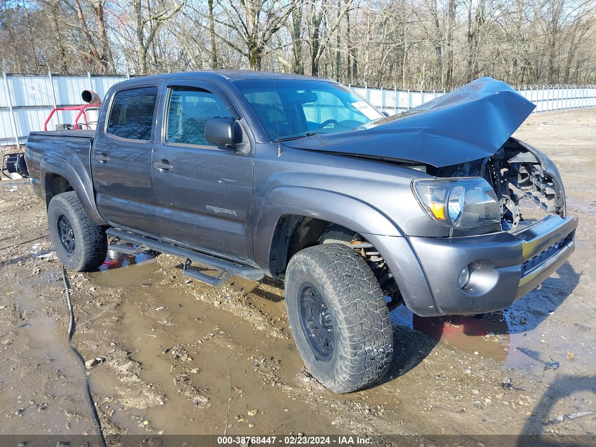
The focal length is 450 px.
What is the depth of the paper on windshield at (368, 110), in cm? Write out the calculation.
Opposite edges: (351, 103), (382, 116)
True span ≈ 30.1 cm
Span in pixels = √((382 − 351)² + (116 − 103)²) = 34 px
Depth = focal length × true span / span in pixels = 450 × 30.1 / 34 = 398.4 cm
